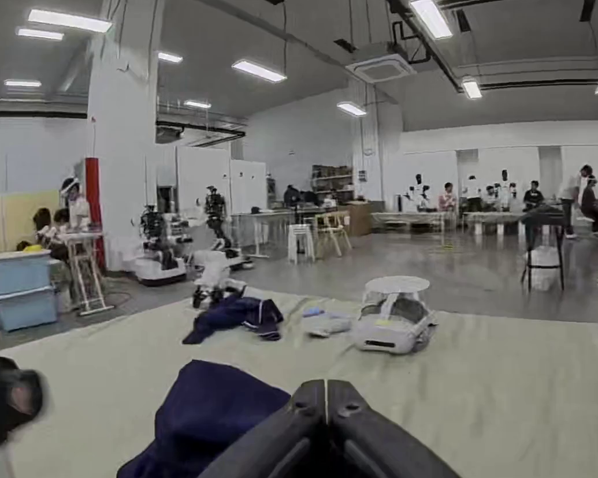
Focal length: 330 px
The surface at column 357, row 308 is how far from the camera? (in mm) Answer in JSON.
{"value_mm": 1128}
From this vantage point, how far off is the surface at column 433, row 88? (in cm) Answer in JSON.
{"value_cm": 733.9}
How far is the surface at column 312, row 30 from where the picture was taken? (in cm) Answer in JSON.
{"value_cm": 655.3}
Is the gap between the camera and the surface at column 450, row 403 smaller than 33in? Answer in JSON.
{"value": true}
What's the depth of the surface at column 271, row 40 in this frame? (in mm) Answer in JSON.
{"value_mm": 6232}
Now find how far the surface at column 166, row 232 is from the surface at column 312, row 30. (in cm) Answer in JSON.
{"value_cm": 570.2}
